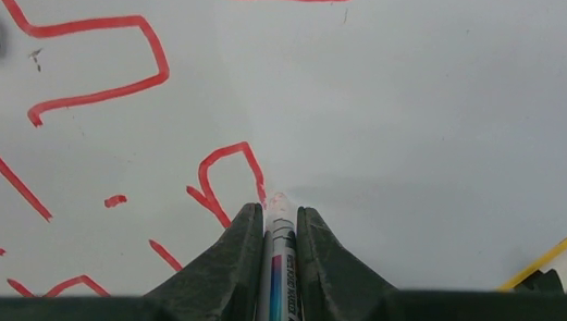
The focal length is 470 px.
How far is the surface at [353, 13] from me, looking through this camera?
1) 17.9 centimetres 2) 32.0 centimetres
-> 1) 17.9 centimetres
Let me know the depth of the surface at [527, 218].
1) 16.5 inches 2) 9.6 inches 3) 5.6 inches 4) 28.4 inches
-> 2) 9.6 inches
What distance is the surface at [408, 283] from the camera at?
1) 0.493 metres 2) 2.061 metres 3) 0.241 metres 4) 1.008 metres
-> 3) 0.241 metres
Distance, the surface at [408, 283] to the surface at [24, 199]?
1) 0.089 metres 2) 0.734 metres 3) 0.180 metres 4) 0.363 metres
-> 3) 0.180 metres
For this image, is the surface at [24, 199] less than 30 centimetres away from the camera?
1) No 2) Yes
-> 2) Yes
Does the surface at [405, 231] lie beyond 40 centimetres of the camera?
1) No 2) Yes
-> 1) No
